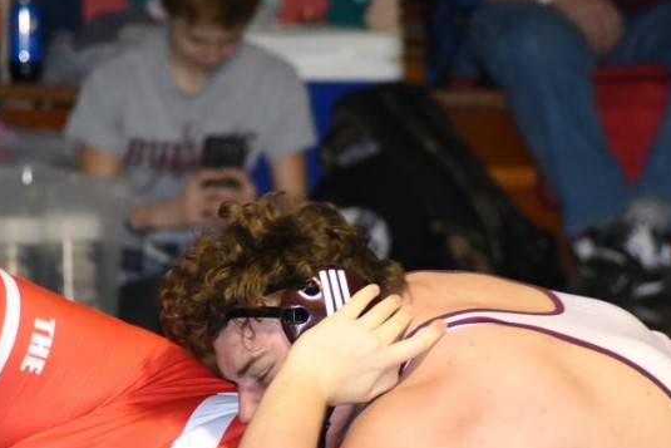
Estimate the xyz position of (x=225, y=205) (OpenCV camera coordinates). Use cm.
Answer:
(-14, -2, 531)

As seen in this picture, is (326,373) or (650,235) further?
(650,235)

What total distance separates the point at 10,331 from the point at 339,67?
9.02m

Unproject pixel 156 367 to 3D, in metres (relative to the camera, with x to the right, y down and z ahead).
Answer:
(-0.24, 0.19, 5.58)

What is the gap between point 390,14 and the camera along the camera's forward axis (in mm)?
14471

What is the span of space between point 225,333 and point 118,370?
1.27 feet

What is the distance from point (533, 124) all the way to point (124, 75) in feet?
6.41

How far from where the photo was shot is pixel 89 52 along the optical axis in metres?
13.9

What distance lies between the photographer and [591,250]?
1333cm

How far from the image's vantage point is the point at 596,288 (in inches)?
519

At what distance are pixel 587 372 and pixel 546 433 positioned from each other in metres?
0.18

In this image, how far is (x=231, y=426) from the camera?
5.39 meters

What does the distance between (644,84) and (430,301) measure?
8772 mm

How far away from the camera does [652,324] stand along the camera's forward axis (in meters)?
11.8

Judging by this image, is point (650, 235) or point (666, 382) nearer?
point (666, 382)

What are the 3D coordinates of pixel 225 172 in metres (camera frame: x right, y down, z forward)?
(-0.31, -0.14, 11.53)

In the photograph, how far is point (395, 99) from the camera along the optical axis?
43.6 ft

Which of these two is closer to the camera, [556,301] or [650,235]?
[556,301]

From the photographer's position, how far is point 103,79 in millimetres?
12020

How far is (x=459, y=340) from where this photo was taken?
4958mm

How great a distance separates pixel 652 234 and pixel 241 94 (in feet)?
6.51
